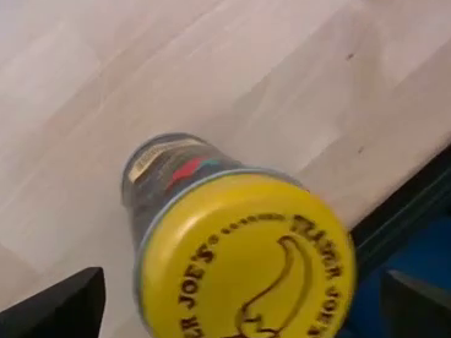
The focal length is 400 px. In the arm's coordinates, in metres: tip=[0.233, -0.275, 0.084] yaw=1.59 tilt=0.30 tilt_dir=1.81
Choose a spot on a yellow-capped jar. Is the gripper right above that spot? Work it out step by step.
Yellow-capped jar: at (245, 267)
Going straight down, the gripper lands at: (232, 288)
Gap right in the image ≈ -0.008 m (measured in the arm's xy plane; from this camera angle, the point appears right of the landing spot)
Gap up in the image ≈ 0.016 m
Image right, in the arm's axes = (cos(yaw), sin(yaw)) = (cos(1.59), sin(1.59)) = (-0.019, 1.000)
Image up, in the arm's axes = (-sin(yaw), cos(yaw)) = (-1.000, -0.019)
Move = gap right * image right + gap up * image up = -0.008 * (-0.019, 1.000) + 0.016 * (-1.000, -0.019) = (-0.016, -0.008) m
Target = tip + move = (0.233, -0.275) + (-0.016, -0.008) = (0.217, -0.283) m
Length of the move = sqrt((-0.016)^2 + (-0.008)^2) = 0.018 m
Lined up (within 0.02 m)? 0.018 < 0.02, so yes
